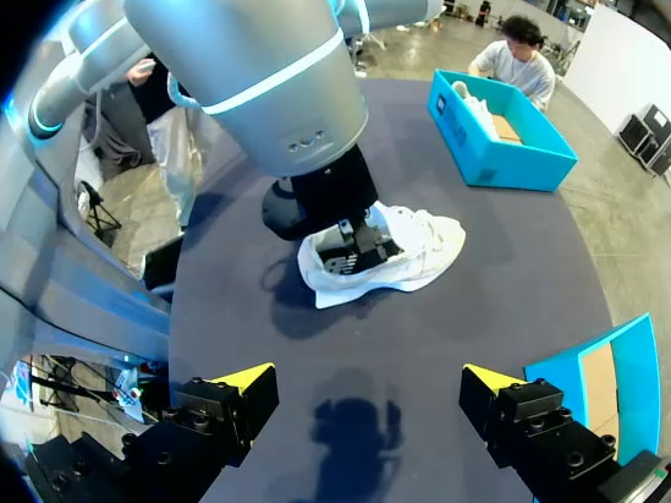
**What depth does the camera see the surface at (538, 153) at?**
40.6 cm

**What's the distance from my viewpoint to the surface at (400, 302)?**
40.8 cm

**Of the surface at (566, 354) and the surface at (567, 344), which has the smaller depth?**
the surface at (566, 354)

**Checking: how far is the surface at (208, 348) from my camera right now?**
39.1 cm

